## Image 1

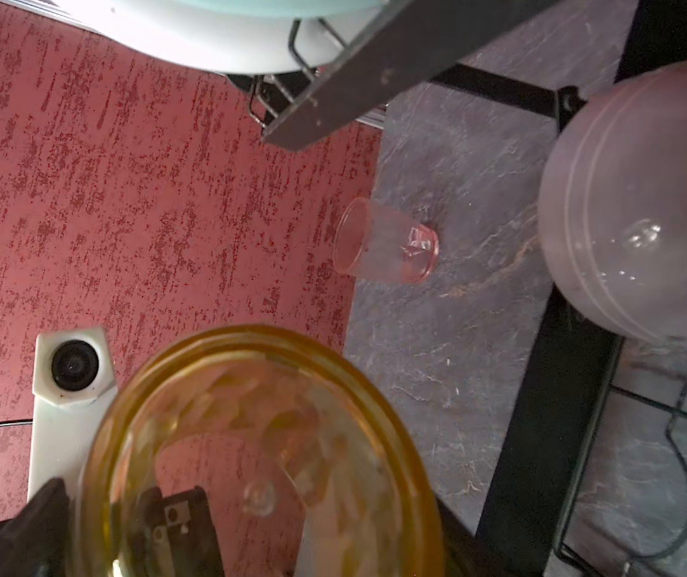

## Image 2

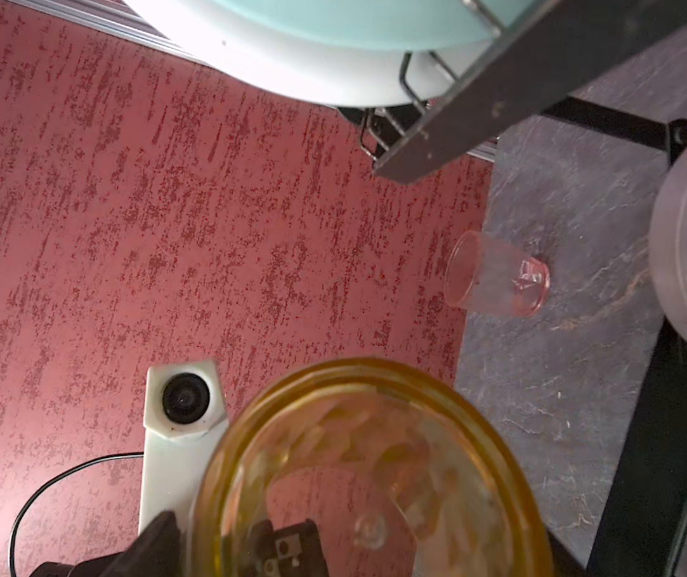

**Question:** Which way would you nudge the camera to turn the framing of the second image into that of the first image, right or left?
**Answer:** right

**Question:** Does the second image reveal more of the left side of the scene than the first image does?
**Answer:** yes

